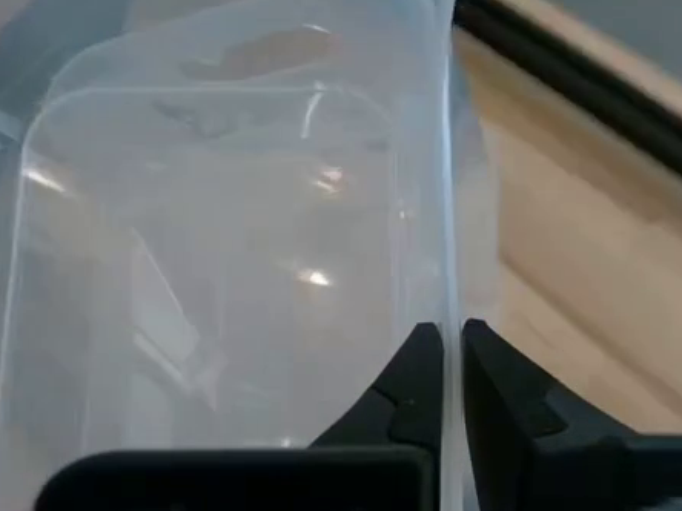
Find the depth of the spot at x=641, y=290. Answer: About 226 mm.
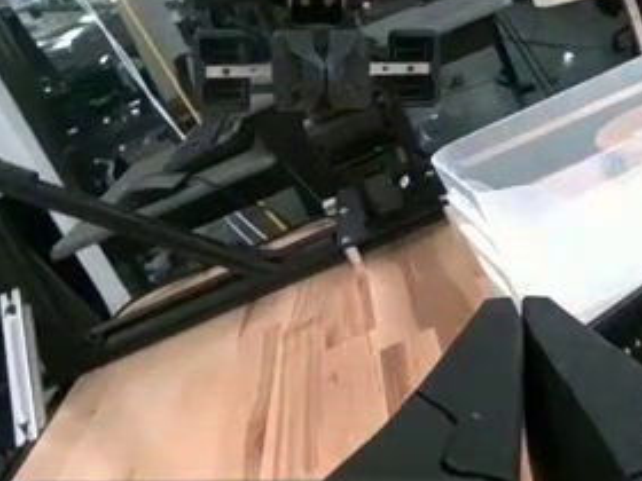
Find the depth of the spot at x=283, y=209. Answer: About 1193 mm.
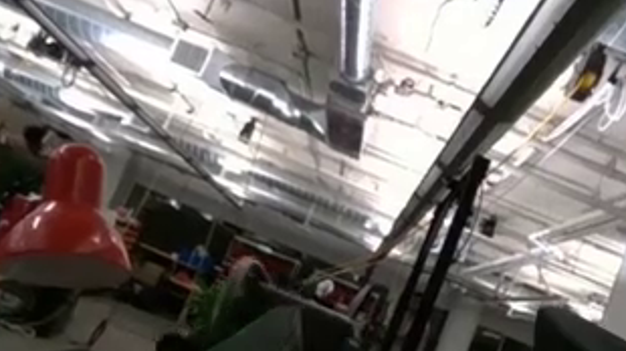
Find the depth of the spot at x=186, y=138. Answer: About 6205 mm.
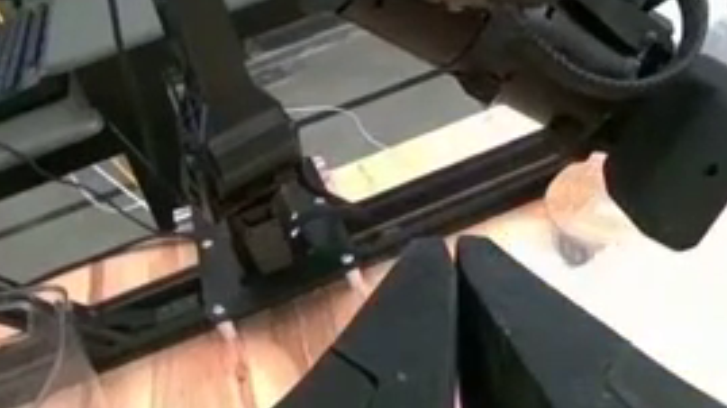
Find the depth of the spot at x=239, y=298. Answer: About 700 mm.
